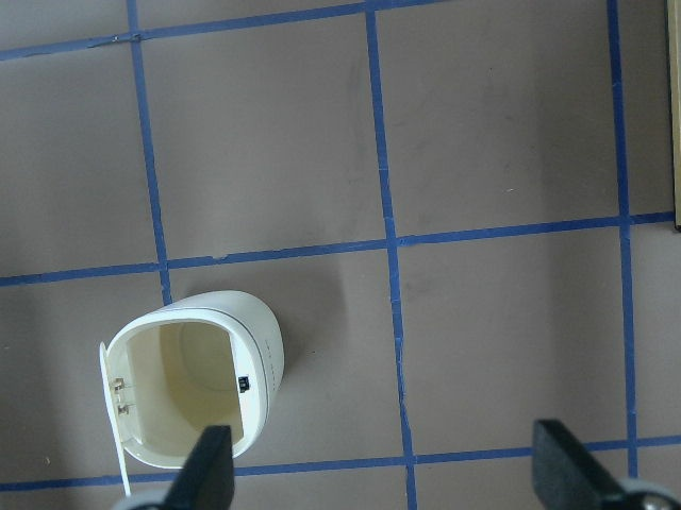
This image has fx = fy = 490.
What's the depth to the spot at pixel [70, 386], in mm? 545 mm or so.
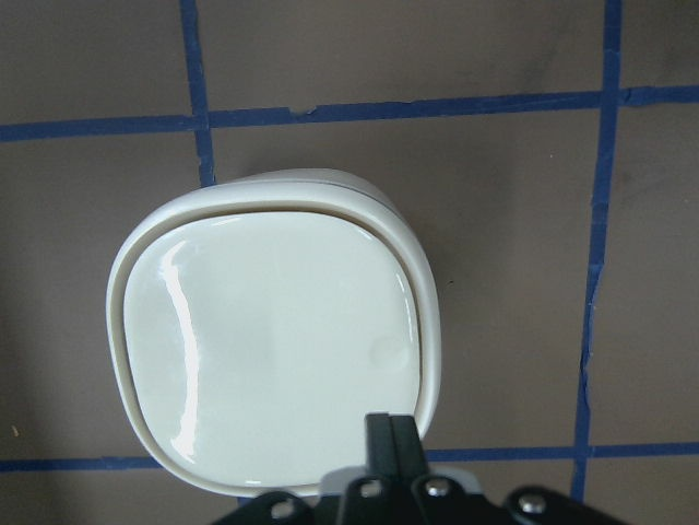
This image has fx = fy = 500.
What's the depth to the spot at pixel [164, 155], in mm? 310 mm or so.
